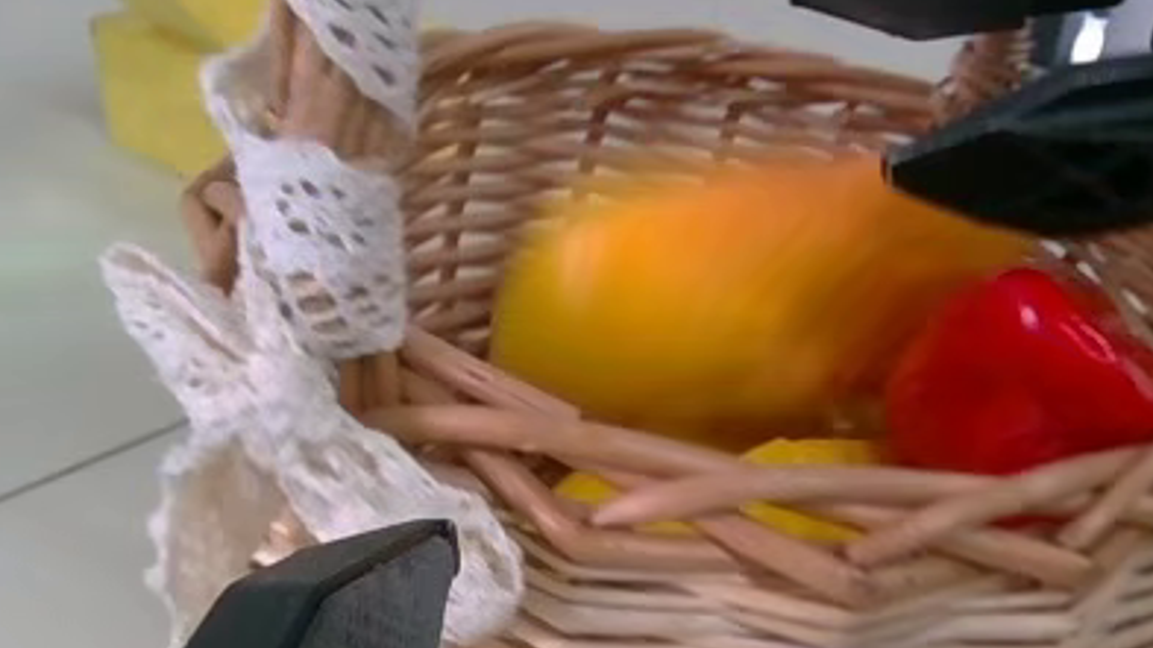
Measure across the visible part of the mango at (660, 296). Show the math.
Real span ≈ 8.3 cm
Endpoints: (502, 290), (933, 307)
Span in the image = √((933 - 502)² + (307 - 290)²) = 431 px
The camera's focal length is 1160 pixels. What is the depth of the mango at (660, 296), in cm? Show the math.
Depth = focal length · real span / span in the image = 1160 · 8.3 / 431 = 22.3 cm
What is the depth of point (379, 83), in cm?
13.3
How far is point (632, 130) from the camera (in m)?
0.302
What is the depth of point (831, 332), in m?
0.217
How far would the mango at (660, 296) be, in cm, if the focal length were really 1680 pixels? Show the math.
Depth = focal length · real span / span in the image = 1680 · 8.3 / 431 = 32.4 cm
